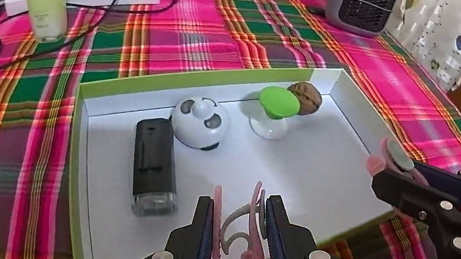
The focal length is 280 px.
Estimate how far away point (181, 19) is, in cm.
32.6
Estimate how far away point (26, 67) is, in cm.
22.3
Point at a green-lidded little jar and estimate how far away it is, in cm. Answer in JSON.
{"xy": [276, 111], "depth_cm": 20.5}
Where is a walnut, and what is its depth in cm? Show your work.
Pixel: (306, 98)
Endpoints: (299, 82), (313, 113)
Size in the image = √((313 - 299)² + (113 - 82)²) = 34 px
Real size ≈ 3.0 cm
Distance from the camera = focal length · real size / size in the image = 280 · 3.0 / 34 = 24.7 cm
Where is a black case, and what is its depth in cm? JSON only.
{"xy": [154, 170], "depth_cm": 16.1}
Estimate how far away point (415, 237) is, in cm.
18.9
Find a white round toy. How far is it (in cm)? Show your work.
Pixel: (200, 122)
Endpoints: (200, 96), (200, 150)
Size in the image = 150 - 96 = 54 px
Real size ≈ 4.0 cm
Distance from the camera = focal length · real size / size in the image = 280 · 4.0 / 54 = 20.7 cm
